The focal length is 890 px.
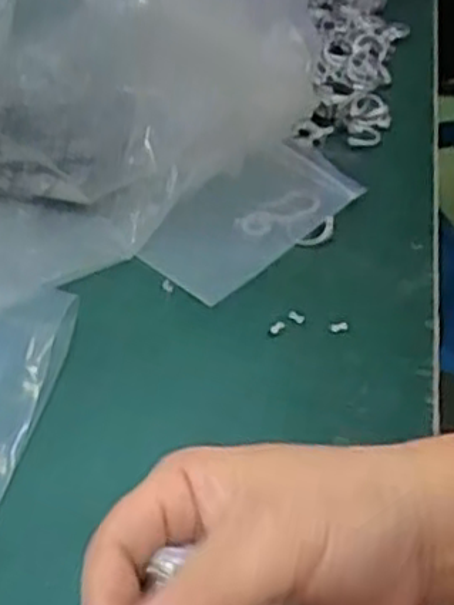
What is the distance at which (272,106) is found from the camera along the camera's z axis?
459 mm

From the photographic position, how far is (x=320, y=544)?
0.239 meters

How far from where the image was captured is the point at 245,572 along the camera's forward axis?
229mm

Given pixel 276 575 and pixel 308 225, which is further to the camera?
pixel 308 225

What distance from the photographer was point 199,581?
229 mm

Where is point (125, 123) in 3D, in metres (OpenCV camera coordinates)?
(-0.055, -0.096, 0.484)

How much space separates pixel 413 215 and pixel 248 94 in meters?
0.117

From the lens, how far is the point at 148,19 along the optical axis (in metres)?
0.413

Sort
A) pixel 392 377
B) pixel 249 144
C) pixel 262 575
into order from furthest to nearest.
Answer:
pixel 249 144 > pixel 392 377 > pixel 262 575

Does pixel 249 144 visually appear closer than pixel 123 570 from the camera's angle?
No

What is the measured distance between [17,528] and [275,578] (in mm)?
156

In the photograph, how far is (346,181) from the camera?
50.1 cm

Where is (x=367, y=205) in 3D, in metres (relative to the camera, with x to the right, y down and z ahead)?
(0.076, -0.052, 0.498)

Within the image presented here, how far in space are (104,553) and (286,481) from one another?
0.056 m

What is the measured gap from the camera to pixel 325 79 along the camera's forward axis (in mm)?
575

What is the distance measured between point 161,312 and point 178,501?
0.624 feet

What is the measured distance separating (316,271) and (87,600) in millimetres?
253

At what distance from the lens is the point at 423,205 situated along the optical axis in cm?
50.7

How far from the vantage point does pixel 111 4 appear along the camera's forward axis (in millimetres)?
410

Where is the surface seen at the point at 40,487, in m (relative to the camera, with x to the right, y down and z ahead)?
(-0.078, 0.077, 0.364)

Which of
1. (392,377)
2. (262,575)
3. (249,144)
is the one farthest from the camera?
(249,144)

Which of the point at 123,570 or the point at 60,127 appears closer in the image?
the point at 123,570

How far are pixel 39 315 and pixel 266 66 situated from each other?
161 mm
